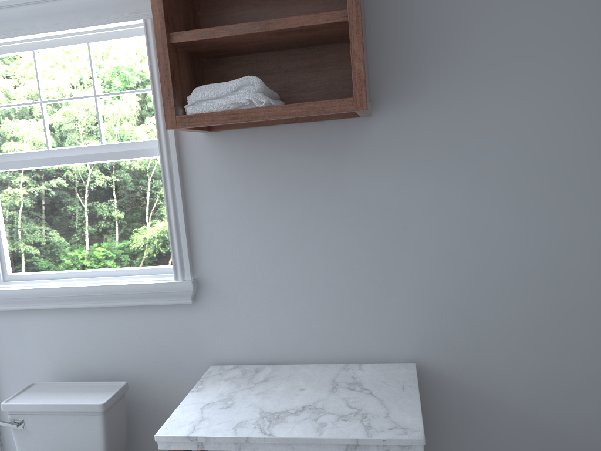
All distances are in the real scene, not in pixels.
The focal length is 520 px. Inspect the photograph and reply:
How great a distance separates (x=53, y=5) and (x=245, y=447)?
1757 millimetres

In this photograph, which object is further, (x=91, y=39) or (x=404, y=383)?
(x=91, y=39)

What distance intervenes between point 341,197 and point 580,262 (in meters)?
0.89

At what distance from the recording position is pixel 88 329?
2236mm

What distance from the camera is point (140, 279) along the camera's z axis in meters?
2.17

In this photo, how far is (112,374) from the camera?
225 cm

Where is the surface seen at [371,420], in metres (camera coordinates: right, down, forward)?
(0.22, 0.60, 1.61)

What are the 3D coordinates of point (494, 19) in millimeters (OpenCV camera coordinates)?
(668, -711, 1793)

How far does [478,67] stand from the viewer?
1825mm

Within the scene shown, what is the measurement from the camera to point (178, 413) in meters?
1.76

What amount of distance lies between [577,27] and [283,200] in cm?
118

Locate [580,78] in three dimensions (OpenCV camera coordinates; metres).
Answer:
(0.95, -0.50, 1.78)

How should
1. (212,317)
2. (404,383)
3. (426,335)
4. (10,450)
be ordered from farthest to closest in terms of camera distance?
(10,450) → (212,317) → (426,335) → (404,383)

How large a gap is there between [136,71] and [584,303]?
14153 millimetres

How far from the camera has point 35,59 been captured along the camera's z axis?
217 centimetres

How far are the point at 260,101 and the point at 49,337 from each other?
57.4 inches

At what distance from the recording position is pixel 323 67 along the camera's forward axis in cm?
190

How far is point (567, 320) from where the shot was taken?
6.24ft

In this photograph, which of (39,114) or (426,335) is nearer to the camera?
(426,335)

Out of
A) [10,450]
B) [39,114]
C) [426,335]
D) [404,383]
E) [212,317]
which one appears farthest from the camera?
[39,114]

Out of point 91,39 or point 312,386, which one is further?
point 91,39

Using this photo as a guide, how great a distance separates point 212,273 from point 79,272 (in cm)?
62

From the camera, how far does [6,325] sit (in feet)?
7.56
